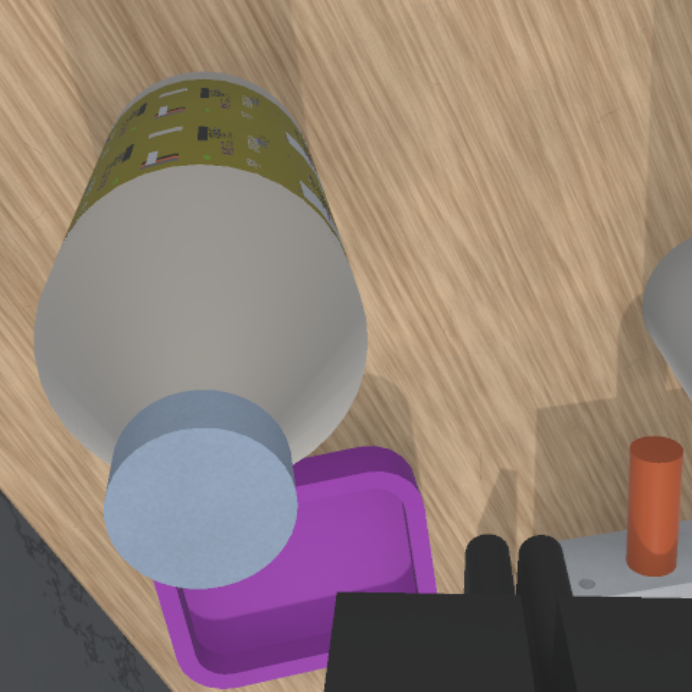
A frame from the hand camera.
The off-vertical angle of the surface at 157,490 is 90 degrees.
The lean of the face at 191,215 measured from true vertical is 28 degrees.
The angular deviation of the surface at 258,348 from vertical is 28 degrees.
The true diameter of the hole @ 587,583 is 0.7 cm.
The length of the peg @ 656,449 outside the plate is 5.3 cm.
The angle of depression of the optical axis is 65 degrees.
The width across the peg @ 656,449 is 2.0 cm.
